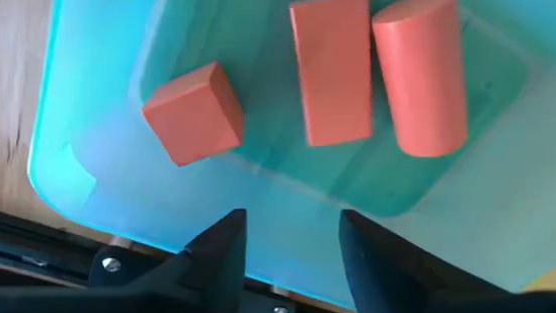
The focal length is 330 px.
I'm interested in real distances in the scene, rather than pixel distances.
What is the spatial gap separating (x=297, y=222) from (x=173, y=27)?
0.119 meters

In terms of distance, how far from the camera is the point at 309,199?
0.189 meters

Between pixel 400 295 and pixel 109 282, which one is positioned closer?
pixel 400 295

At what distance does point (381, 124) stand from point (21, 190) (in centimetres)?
20.4

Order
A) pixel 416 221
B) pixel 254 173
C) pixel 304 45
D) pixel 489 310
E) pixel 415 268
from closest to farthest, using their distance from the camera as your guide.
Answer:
pixel 489 310, pixel 415 268, pixel 304 45, pixel 254 173, pixel 416 221

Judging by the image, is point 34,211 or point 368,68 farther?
point 34,211

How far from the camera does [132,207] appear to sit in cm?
12.5

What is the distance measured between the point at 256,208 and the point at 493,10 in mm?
145

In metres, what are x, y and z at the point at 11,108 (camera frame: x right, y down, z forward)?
(-0.132, -0.024, 0.157)

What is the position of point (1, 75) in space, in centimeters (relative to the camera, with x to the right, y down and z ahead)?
(-12.9, -3.8, 14.9)

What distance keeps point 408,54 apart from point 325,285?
101 mm

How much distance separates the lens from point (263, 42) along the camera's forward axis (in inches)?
5.77

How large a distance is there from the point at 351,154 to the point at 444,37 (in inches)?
2.85

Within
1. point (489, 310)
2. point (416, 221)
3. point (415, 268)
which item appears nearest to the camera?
point (489, 310)

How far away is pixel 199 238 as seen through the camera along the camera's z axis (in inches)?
3.13

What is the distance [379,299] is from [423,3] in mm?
107

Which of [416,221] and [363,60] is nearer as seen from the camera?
[363,60]

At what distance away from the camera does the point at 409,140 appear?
0.476 ft

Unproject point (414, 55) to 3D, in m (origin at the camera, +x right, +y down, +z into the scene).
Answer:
(0.051, -0.038, 0.125)

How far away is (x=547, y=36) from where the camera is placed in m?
0.150

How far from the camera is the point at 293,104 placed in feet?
0.532

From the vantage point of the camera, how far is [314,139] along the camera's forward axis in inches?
5.99

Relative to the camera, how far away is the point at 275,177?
0.182 m
